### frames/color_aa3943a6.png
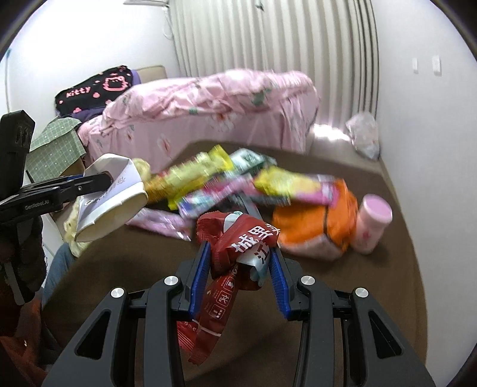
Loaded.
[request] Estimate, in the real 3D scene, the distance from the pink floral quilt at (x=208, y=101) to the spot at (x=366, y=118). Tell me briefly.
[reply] About 1.590 m, straight-line.
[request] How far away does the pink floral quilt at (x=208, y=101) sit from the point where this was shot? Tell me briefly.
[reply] Somewhere near 0.537 m.
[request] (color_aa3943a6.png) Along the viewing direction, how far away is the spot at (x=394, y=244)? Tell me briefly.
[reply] Somewhere near 0.221 m.
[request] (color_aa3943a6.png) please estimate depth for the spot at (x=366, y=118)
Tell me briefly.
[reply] It's about 1.319 m away.
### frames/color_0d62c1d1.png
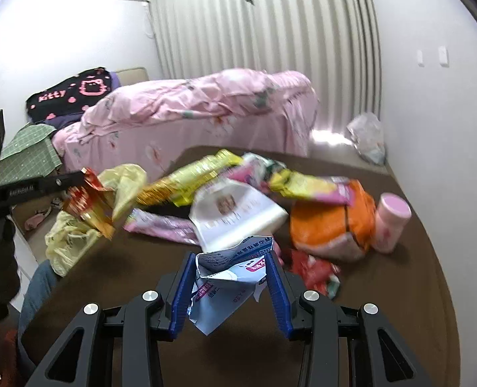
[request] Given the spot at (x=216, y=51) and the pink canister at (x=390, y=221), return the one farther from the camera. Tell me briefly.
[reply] I'd go with the spot at (x=216, y=51).
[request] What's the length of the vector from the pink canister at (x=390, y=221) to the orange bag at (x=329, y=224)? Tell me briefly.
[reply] That's roughly 0.089 m.
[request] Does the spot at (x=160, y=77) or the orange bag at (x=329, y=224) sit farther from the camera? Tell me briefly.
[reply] The spot at (x=160, y=77) is further away.
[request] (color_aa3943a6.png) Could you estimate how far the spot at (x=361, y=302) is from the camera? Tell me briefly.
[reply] 0.055 m from the camera.
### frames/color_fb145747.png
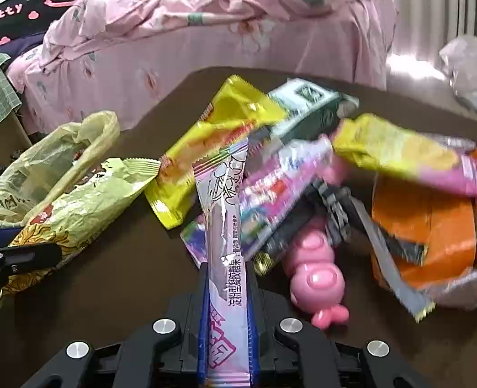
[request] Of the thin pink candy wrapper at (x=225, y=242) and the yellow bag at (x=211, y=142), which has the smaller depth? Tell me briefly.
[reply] The thin pink candy wrapper is closest.
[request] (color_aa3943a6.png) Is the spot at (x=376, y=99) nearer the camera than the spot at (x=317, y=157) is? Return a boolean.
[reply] False
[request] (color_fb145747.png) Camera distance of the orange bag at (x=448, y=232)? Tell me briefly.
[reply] It's roughly 0.142 m from the lens.
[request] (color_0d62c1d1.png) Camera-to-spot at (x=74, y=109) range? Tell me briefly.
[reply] 1.364 m from the camera.
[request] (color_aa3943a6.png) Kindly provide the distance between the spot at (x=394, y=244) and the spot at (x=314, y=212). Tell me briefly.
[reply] I get 0.170 m.
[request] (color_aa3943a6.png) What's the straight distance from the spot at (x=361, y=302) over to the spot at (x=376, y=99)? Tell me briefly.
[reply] Approximately 2.310 m.
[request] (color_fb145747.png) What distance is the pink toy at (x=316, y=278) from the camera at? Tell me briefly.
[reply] 0.140 m or so.
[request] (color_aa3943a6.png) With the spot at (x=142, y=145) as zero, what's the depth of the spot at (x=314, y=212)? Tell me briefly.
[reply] -0.564 m.
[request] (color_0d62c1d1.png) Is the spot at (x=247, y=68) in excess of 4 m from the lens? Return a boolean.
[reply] False
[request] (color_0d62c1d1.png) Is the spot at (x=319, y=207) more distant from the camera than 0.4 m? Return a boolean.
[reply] False
